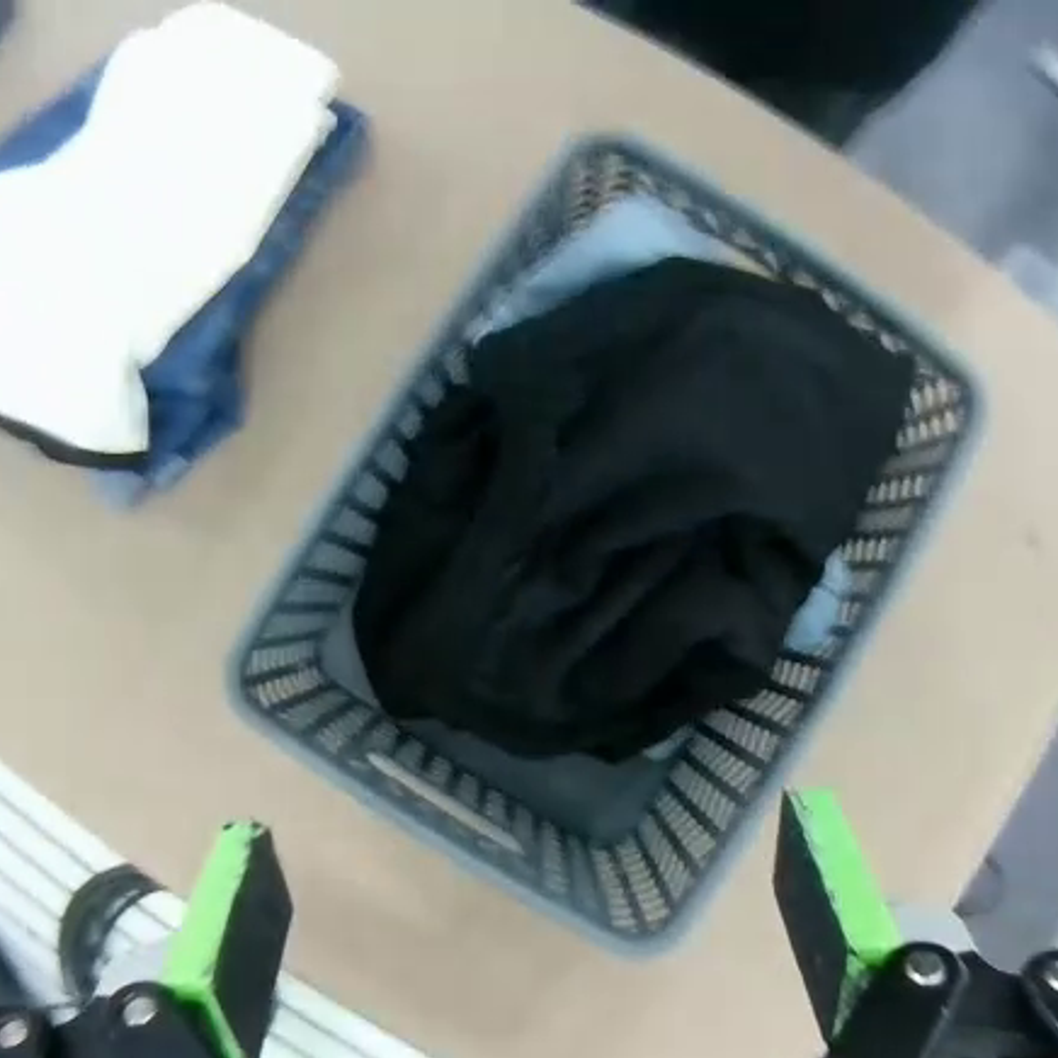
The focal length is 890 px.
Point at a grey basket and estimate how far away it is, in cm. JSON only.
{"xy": [632, 891], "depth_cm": 40.6}
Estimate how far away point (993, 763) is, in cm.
50.0
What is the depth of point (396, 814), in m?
0.347
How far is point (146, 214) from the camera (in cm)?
39.7
